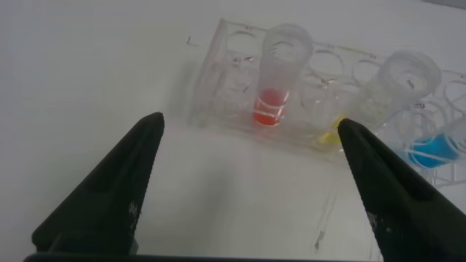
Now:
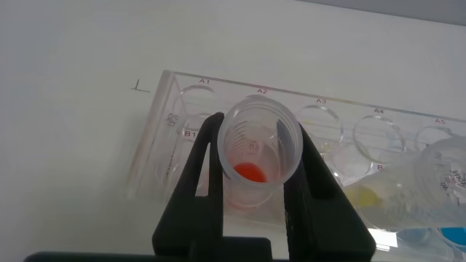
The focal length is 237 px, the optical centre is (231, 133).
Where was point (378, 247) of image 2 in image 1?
hidden
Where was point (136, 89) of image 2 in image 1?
[188, 43]
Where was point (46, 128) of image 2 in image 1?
[122, 66]
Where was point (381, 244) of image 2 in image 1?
hidden
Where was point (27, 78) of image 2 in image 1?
[108, 29]
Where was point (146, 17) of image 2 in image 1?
out of view
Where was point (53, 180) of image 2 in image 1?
[128, 102]
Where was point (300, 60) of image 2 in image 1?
[320, 30]
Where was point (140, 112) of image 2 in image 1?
[191, 60]
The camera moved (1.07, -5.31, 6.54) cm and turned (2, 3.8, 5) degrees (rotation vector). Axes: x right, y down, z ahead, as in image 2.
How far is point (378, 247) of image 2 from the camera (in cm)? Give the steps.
In image 1: hidden, so can't triangulate
Depth by eye ≈ 17.8 cm
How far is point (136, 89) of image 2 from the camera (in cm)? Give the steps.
In image 1: (188, 43)
Lens distortion: small
Corrected for the turn = (188, 43) rotated by (-2, -3.8, -5) degrees = (165, 56)
Shift in y = 56 - 89 = -33 px
Pixels from centre = 56 - 133 = -77 px
Depth = (focal length * move down - pixels from centre * move ahead) / shift = (237 * (-5.31) - (-77) * 6.54) / (-33) = (-1258.47 - (-503.58)) / (-33) = -754.89 / (-33) = 22.9 cm
